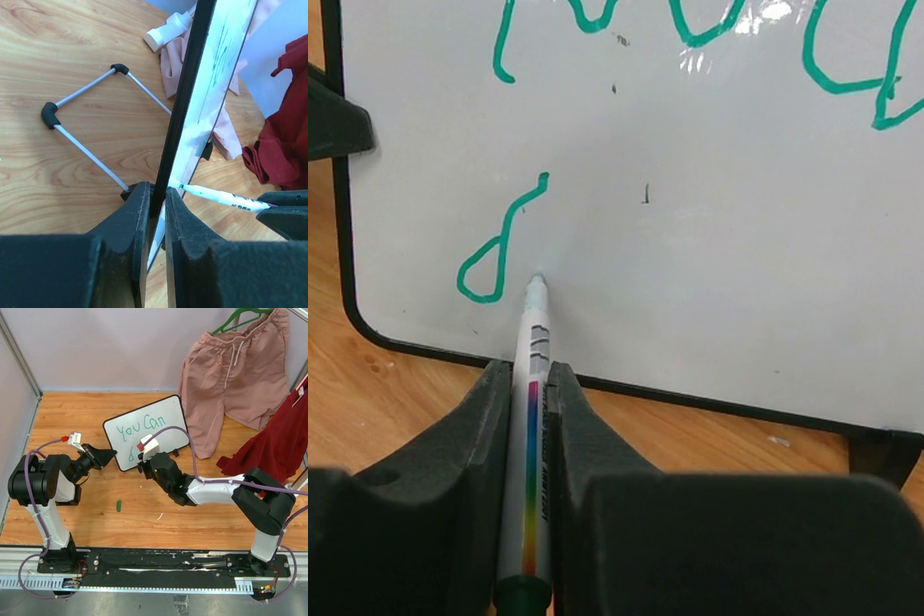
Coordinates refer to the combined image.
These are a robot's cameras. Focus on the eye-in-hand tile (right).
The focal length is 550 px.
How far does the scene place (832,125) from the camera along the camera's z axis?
0.18m

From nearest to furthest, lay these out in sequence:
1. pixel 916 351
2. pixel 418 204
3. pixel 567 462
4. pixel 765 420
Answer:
pixel 567 462 < pixel 418 204 < pixel 916 351 < pixel 765 420

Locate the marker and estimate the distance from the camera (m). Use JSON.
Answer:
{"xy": [535, 321], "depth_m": 0.171}

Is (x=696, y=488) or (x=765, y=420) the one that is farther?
(x=765, y=420)

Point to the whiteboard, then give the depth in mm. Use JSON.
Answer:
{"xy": [785, 257], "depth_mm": 199}

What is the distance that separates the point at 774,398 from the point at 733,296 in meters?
0.05

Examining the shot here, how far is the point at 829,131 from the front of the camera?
177mm

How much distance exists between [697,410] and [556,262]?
10.0 centimetres

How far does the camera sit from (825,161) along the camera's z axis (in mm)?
182

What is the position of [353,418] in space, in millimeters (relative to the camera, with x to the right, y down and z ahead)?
(-114, 48, 227)

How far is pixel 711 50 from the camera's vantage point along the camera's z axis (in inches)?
6.51

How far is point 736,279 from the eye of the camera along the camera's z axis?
0.20 meters

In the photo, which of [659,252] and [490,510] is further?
[659,252]

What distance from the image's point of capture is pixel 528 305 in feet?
0.59

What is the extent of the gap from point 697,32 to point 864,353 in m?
0.13

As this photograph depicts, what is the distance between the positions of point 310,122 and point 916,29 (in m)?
0.18

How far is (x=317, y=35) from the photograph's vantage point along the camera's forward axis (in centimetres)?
30.4

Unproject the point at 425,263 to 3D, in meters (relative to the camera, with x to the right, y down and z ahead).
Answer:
(-0.073, -0.017, 0.205)

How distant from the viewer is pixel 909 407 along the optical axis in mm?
229
